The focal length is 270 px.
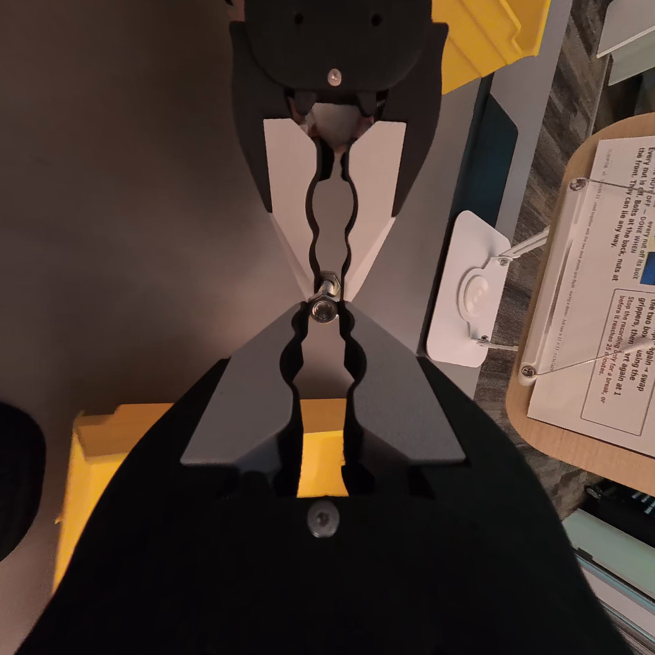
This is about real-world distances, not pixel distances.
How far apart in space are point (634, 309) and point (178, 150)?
16.27 inches

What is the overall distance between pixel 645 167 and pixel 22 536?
587 millimetres

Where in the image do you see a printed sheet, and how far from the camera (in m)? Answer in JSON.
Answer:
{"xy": [602, 283], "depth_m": 0.261}

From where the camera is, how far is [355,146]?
12.9 cm

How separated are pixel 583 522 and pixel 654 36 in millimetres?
4726

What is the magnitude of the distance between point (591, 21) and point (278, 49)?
3.464 metres

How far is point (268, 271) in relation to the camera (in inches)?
10.43

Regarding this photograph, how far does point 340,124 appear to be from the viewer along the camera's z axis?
14.4 centimetres

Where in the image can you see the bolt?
(329, 289)

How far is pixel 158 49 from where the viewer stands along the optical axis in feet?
0.653

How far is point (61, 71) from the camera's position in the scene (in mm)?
176

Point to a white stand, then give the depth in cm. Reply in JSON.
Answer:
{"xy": [461, 294], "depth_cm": 41.7}

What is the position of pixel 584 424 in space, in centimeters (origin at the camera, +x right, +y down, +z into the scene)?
(24.1, 9.1, 25.8)

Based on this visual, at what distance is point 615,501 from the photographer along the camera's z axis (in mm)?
3389

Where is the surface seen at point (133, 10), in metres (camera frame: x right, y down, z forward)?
(-0.134, -0.218, 0.189)

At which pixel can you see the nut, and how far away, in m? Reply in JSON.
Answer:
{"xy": [322, 314], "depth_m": 0.151}

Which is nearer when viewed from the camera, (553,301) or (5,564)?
(5,564)

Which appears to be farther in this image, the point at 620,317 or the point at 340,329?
the point at 620,317

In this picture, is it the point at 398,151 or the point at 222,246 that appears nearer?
the point at 398,151

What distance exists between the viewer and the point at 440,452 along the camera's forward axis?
0.065 m

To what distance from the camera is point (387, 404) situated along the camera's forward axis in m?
0.077
